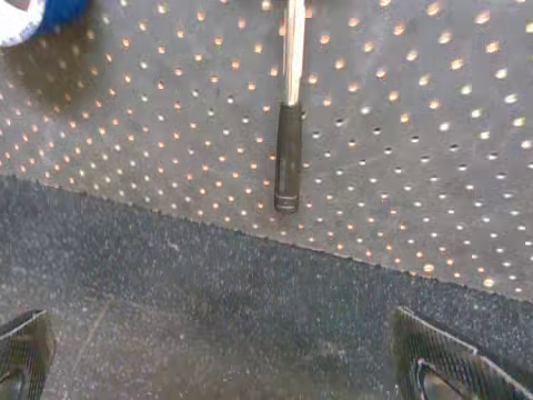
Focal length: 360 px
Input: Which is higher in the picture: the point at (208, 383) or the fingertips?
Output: the fingertips
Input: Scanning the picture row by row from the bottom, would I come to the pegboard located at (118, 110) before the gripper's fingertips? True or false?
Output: false
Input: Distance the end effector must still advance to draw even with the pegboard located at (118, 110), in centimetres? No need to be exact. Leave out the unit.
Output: 21
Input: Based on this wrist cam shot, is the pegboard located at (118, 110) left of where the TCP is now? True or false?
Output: true
